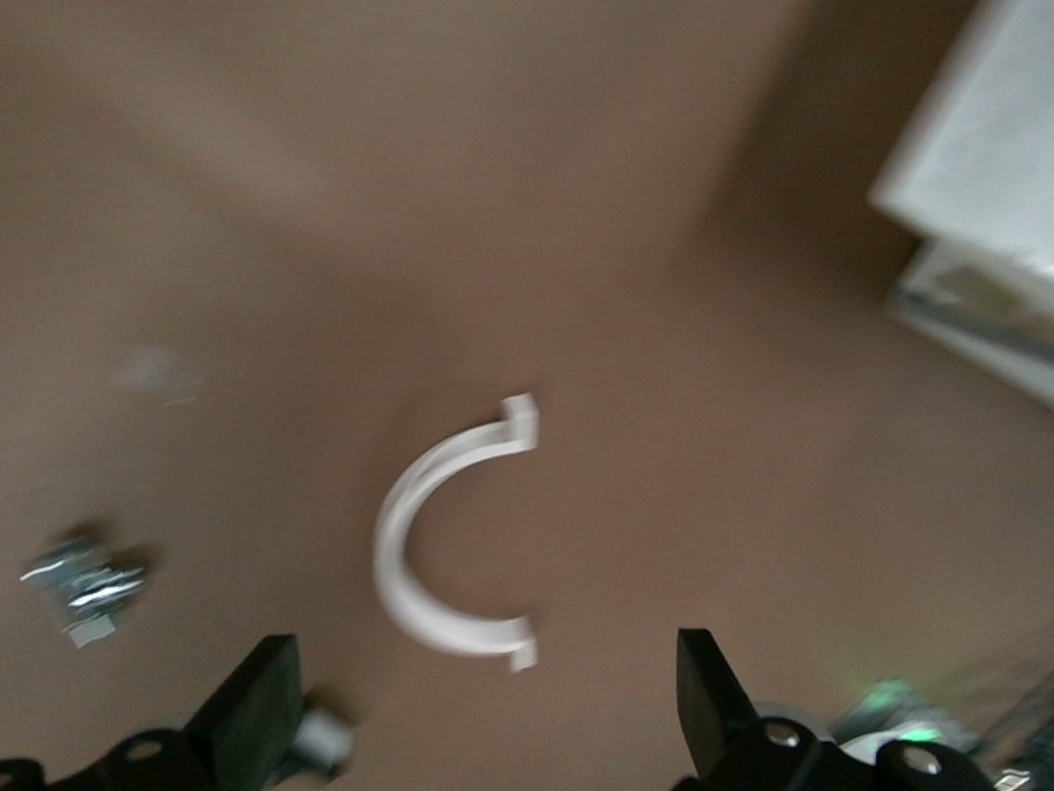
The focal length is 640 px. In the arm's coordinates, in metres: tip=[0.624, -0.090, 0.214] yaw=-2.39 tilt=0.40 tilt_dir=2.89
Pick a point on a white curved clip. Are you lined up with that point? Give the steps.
White curved clip: at (440, 627)
Spot straight below the gripper: (424, 358)
Error right in the picture ≈ -0.007 m (measured in the arm's xy plane; from this camera angle, the point appears right of the landing spot)
Error up in the picture ≈ -0.185 m
Picture right, in the arm's axes = (cos(yaw), sin(yaw)) = (cos(-2.39), sin(-2.39)) = (-0.731, -0.683)
Picture up, in the arm's axes = (-sin(yaw), cos(yaw)) = (0.683, -0.731)
Move = error right × picture right + error up × picture up = -0.007 × (-0.731, -0.683) + (-0.185) × (0.683, -0.731) = (-0.121, 0.140) m
New position = tip + move = (0.624, -0.090) + (-0.121, 0.140) = (0.503, 0.050) m
Distance to move = √((-0.121)² + 0.140²) = 0.185 m
Lined up (within 0.02 m)? 0.185 ≥ 0.02, so no
